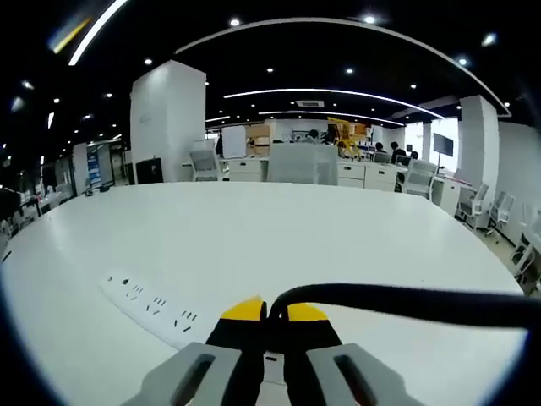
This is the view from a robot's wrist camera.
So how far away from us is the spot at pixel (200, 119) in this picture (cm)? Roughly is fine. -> I'd estimate 268 cm.
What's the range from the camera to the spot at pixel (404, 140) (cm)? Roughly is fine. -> Roughly 455 cm from the viewpoint.
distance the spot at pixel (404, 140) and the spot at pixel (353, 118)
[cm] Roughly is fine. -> 201 cm
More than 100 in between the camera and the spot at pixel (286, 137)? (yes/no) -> yes
